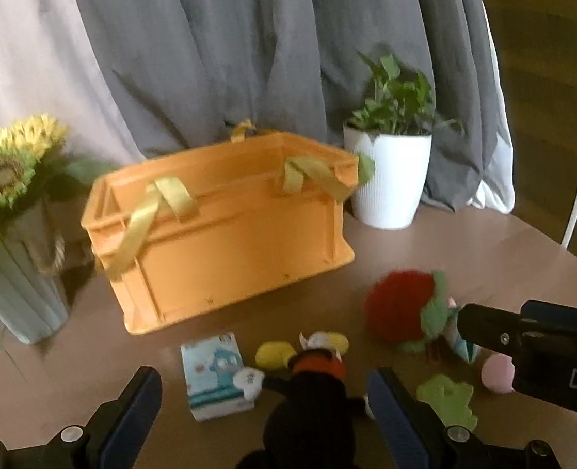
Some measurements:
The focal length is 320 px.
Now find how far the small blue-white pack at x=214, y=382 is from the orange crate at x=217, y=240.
138 millimeters
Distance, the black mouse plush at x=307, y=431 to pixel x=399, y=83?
428 millimeters
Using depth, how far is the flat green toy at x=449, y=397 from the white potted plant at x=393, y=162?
321 millimeters
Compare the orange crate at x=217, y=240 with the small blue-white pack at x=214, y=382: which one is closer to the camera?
The small blue-white pack
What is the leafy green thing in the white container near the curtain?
A potted plant.
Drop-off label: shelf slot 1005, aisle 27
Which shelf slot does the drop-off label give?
The drop-off label gives shelf slot 1005.
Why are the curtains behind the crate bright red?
The curtains behind the crate are not red; they are grey.
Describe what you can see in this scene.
A brown tabletop holds a large orange crate, a small blue and white pack and several soft toys, with black gripper parts along the bottom and right edges. A plant in a white pot stands behind the toys, and yellow flowers are in a vase on the left. Grey curtains hang in the background.
